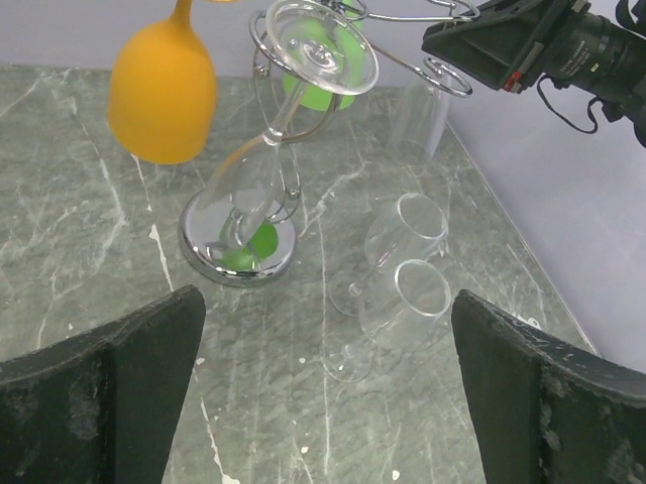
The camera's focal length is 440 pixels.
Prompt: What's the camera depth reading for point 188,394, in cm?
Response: 43.8 centimeters

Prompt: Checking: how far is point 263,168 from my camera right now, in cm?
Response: 32.4 centimeters

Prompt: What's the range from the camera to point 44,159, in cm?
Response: 52.3 centimeters

